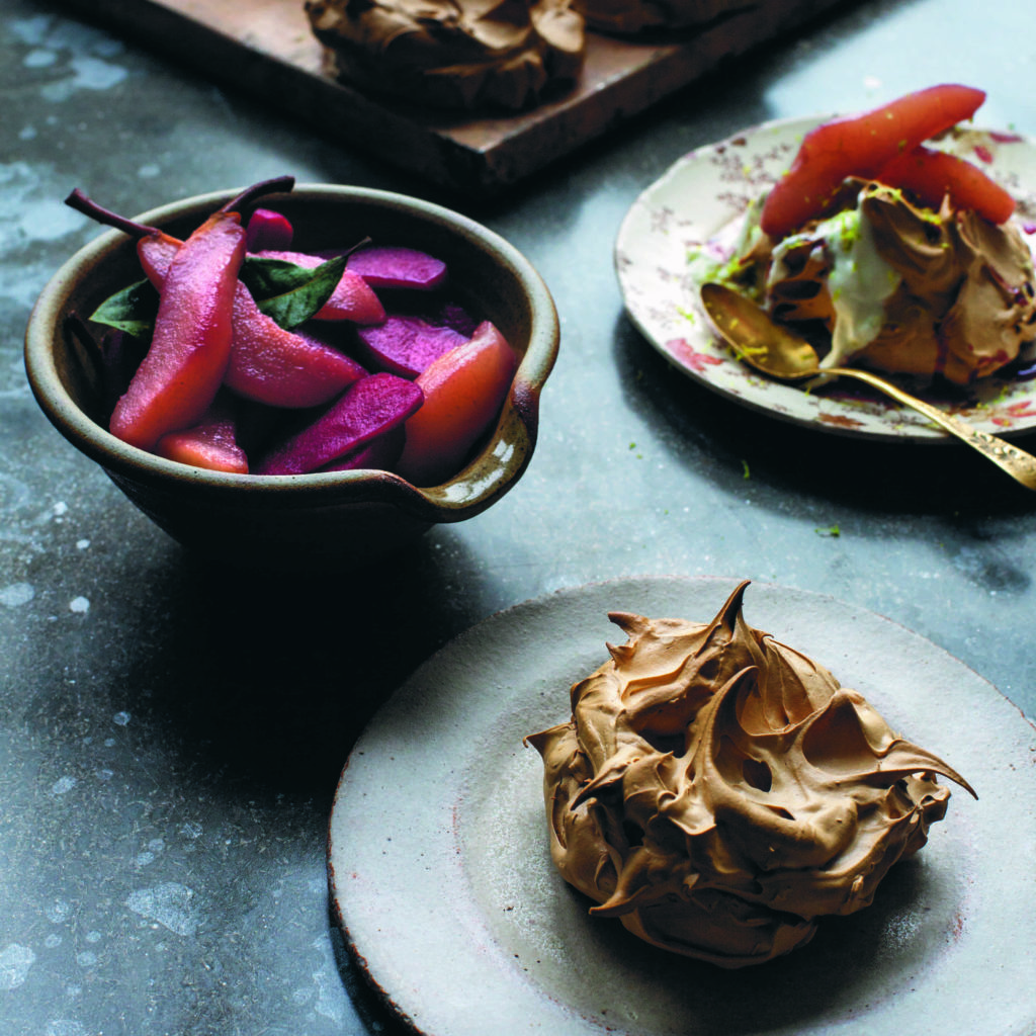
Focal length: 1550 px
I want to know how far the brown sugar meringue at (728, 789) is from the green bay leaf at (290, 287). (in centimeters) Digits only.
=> 22.3
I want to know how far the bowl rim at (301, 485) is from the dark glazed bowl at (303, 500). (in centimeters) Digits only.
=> 0.5
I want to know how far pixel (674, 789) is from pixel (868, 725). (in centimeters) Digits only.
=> 6.4
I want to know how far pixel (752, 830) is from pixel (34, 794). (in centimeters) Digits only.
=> 22.9
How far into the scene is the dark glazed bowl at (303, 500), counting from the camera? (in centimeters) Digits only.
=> 45.4
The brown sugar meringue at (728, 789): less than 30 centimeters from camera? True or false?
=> False
